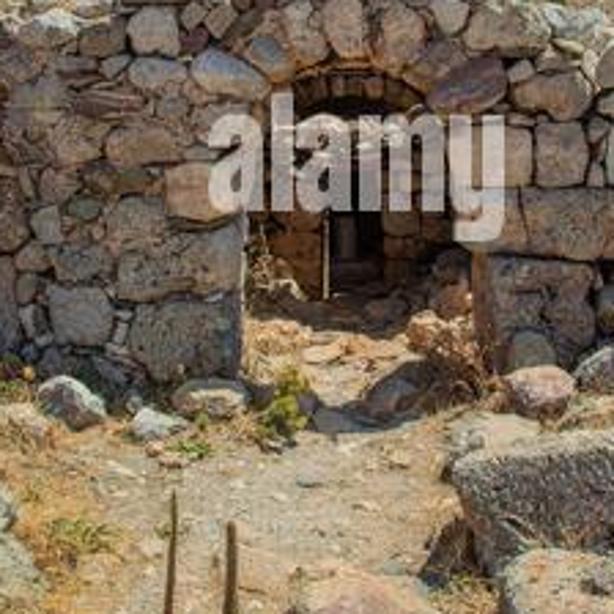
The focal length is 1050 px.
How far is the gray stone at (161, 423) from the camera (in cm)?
621.5
